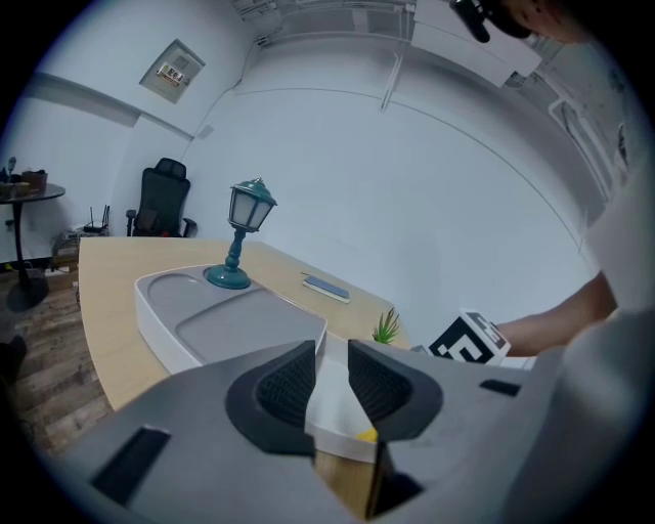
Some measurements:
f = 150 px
1. At what distance from the camera does the surface at column 433, row 226 appear, in inches? Roughly is fine.
The depth is 33 inches.
2. How far away does the surface at column 249, row 315 sit from the point where this was shot, in inches? Roughly is fine.
The surface at column 249, row 315 sits about 8 inches away.
3. distance from camera to the surface at column 200, row 210, in inches? Roughly is fine.
About 47 inches from the camera.
4. Depth reading at the surface at column 377, row 185, in inches? Roughly is fine.
Around 35 inches.
5. How much extra depth does the surface at column 347, row 156 have over the surface at column 382, row 351, in inches? Roughly is fine.
Roughly 32 inches.
